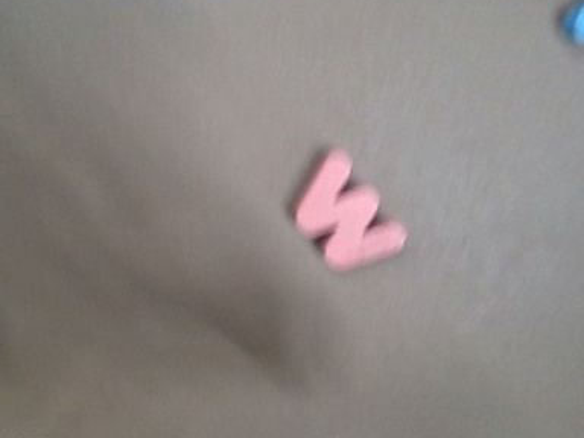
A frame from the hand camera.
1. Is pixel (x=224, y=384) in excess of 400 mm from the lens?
No
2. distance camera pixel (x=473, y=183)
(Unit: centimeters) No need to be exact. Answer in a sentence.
The estimated depth of pixel (x=473, y=183) from the camera is 19 cm.
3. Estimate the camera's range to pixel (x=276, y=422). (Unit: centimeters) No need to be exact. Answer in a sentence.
Looking through the camera, pixel (x=276, y=422) is about 20 cm away.
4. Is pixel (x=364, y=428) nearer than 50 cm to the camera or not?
Yes
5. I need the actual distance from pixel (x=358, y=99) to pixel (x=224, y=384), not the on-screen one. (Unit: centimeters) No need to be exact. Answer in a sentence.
Pixel (x=358, y=99) and pixel (x=224, y=384) are 10 cm apart.
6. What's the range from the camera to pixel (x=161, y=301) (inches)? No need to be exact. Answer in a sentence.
Seen from the camera, pixel (x=161, y=301) lies at a depth of 7 in.
